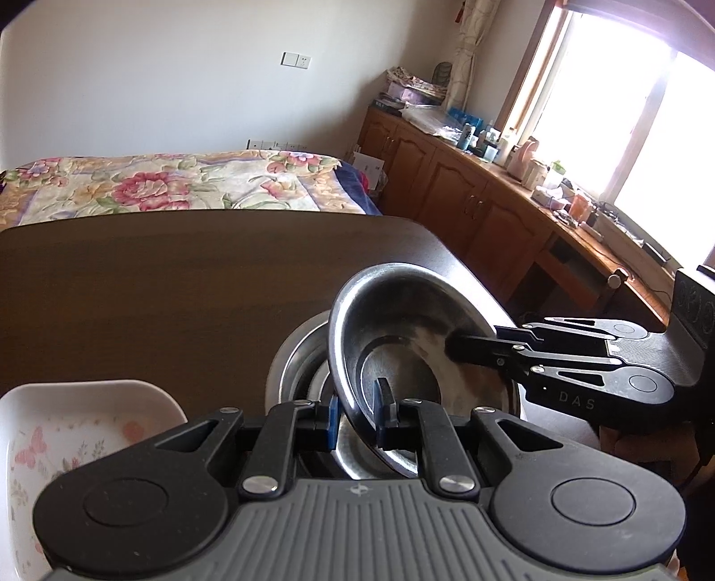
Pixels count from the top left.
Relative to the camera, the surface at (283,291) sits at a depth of 32.2cm.
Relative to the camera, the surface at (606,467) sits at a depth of 5.6cm.
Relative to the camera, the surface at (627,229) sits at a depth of 117.9cm.
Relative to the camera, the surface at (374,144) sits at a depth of 197.4cm.
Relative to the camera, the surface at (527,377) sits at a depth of 17.3cm.
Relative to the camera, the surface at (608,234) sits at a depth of 118.9cm.
